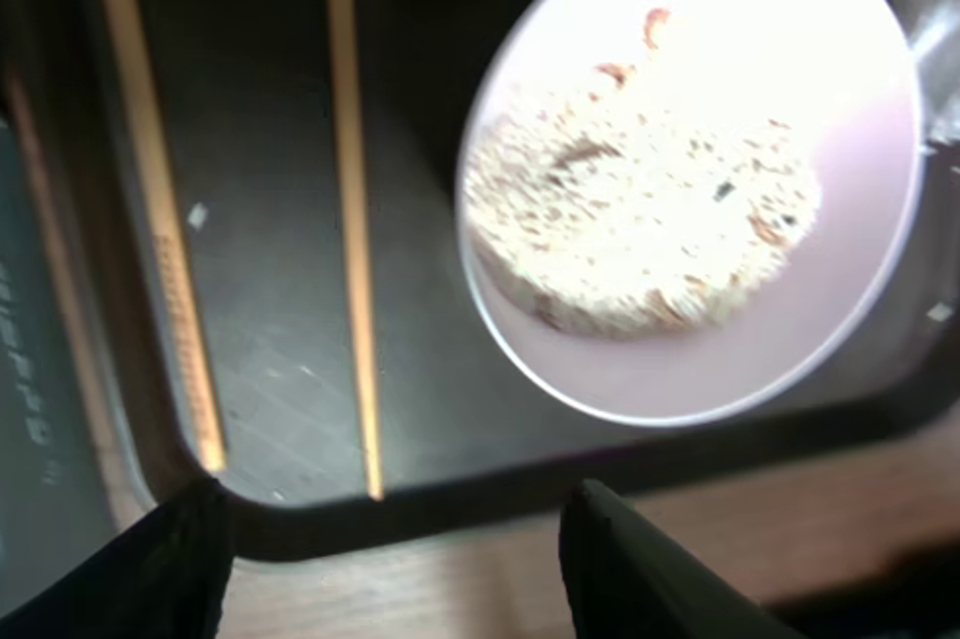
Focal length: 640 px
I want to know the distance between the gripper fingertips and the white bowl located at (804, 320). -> 14.5 cm.
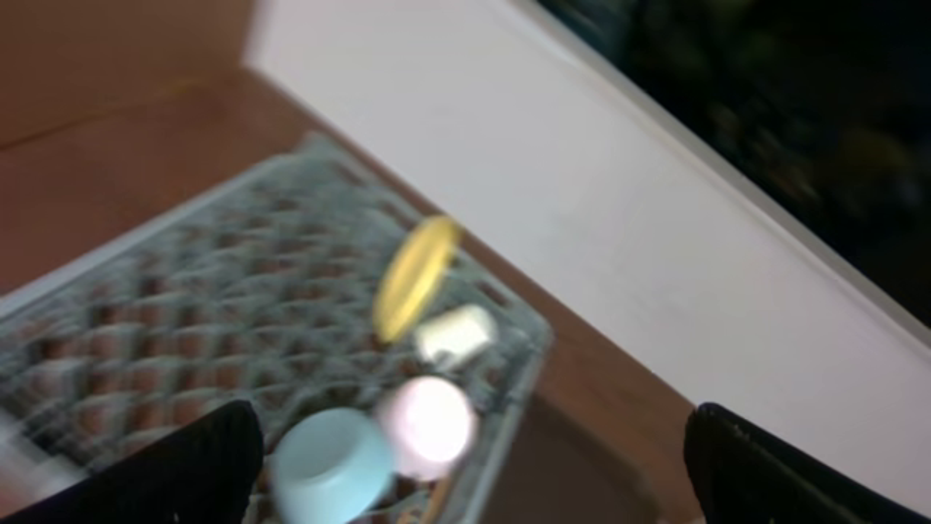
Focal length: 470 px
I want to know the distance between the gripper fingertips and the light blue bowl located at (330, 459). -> 39.7 cm.
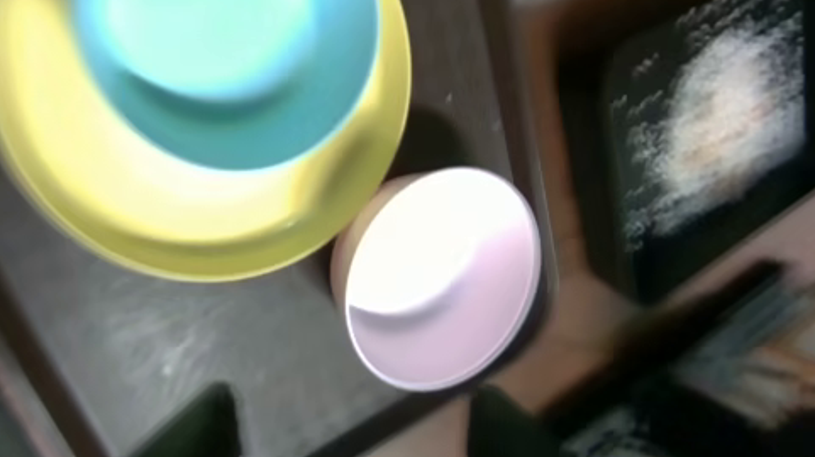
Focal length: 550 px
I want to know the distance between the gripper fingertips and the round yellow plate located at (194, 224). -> 18.8 cm.
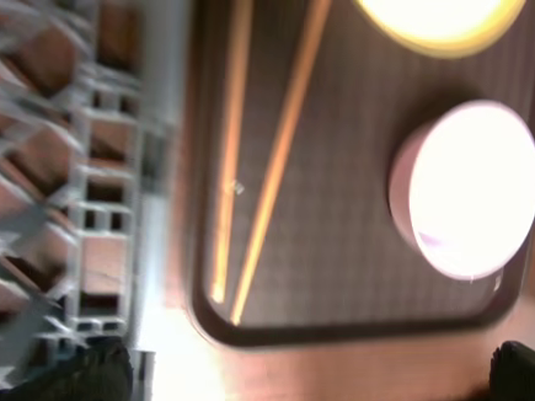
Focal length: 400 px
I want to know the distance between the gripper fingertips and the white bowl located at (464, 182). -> 28.1 cm.
